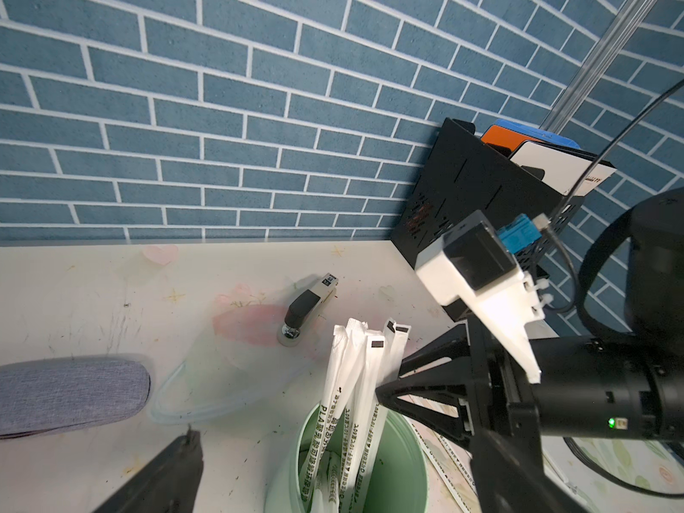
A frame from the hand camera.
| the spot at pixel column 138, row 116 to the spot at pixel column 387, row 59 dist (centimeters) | 38.1 |
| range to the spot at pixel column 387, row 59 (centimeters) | 48.5 |
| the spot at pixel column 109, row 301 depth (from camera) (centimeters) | 38.7 |
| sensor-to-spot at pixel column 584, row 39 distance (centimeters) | 63.1 |
